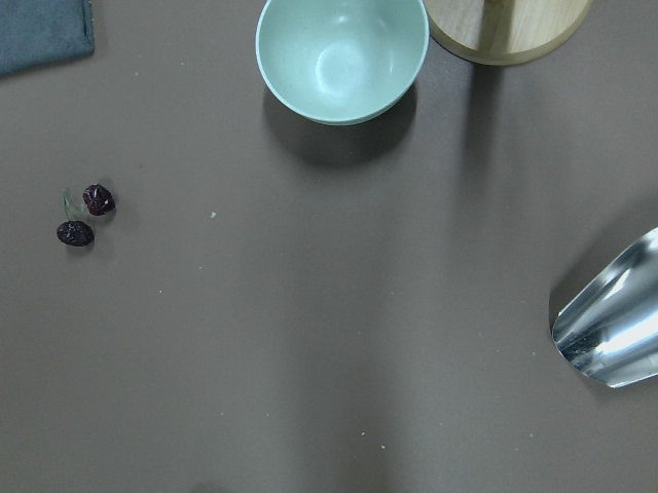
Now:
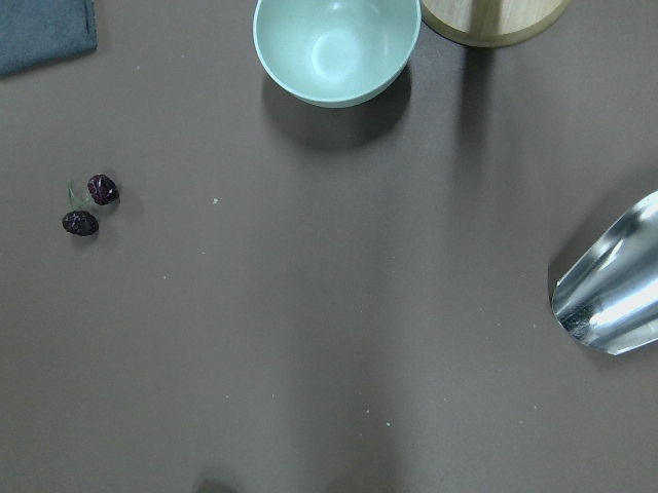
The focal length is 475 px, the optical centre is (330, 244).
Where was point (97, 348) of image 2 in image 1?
[90, 361]
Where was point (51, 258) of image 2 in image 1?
[45, 267]
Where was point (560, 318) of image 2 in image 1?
[560, 347]
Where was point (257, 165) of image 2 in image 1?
[257, 180]
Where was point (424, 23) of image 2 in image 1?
[432, 38]
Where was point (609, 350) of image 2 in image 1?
[608, 382]
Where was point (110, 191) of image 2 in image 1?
[106, 202]
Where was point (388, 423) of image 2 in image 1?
[382, 446]
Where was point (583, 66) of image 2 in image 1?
[593, 88]
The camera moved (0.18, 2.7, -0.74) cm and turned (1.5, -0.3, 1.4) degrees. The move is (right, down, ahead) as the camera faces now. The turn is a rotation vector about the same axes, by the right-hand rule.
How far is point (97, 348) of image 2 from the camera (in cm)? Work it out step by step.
In image 1: (90, 361)
Lens distortion: small
With the camera's turn undone = (90, 361) rotated by (-1.5, 0.3, -1.4) degrees = (95, 380)
Parallax in y = 380 - 348 = 32 px
Pixels from centre = 380 - 244 = 136 px
Depth = (focal length * move down - pixels from centre * move ahead) / parallax = (475 * 2.7 - 136 * (-0.74)) / 32 = (1282.5 - (-100.64)) / 32 = 1383.14 / 32 = 43.2 cm
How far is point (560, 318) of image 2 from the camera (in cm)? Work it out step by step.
In image 1: (560, 347)
Lens distortion: small
With the camera's turn undone = (560, 347) rotated by (-1.5, 0.3, -1.4) degrees = (567, 355)
Parallax in y = 355 - 318 = 37 px
Pixels from centre = 355 - 244 = 111 px
Depth = (focal length * move down - pixels from centre * move ahead) / parallax = (475 * 2.7 - 111 * (-0.74)) / 37 = (1282.5 - (-82.14)) / 37 = 1364.64 / 37 = 36.9 cm
